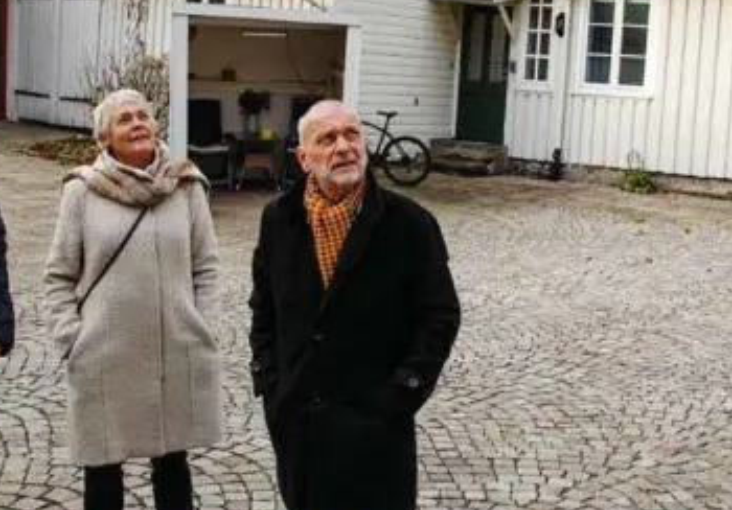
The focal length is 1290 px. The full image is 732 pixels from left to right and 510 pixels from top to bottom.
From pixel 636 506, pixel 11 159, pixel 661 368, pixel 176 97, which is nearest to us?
pixel 636 506

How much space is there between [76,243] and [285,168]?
11764 mm

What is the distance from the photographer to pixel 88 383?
4.43 meters

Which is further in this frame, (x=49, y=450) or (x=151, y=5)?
(x=151, y=5)

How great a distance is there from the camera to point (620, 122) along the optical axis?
695 inches

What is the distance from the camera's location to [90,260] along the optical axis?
4404 mm

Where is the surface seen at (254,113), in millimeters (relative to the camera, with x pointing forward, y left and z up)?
(17822, 1556, 1963)

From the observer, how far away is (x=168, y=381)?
450 cm

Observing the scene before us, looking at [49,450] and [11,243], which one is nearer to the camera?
[49,450]

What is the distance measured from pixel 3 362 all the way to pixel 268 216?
4.21m

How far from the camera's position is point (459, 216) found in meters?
14.5

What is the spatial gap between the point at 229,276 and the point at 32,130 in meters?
11.4

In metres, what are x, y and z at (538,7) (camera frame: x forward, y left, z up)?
(18.34, -2.48, 3.55)

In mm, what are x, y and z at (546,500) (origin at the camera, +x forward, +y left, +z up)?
(5790, -796, -1077)

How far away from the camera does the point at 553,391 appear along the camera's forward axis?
758 cm

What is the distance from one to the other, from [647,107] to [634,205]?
6.55 ft

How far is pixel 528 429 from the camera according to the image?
6.83 m

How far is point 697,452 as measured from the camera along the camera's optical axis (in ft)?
21.5

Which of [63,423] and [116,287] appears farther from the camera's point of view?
[63,423]

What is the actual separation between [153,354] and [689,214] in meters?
12.0

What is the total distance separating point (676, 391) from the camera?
303 inches

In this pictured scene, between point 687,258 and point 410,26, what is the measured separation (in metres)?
7.03

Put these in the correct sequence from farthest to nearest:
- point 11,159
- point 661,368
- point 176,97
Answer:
1. point 11,159
2. point 176,97
3. point 661,368
